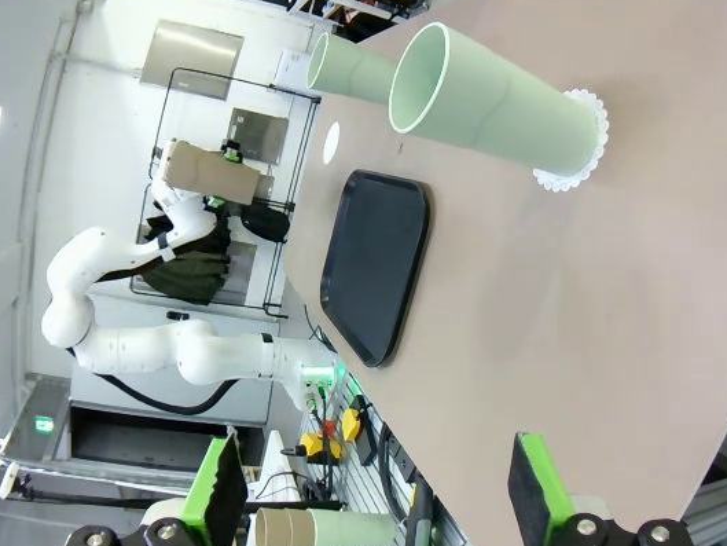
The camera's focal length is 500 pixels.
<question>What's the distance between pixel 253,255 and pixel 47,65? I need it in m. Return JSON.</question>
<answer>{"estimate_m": 2.64}</answer>
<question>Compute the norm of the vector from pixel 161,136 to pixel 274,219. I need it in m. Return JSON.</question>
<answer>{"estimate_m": 1.29}</answer>
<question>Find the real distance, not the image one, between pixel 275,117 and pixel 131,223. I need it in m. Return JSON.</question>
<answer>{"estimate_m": 1.64}</answer>
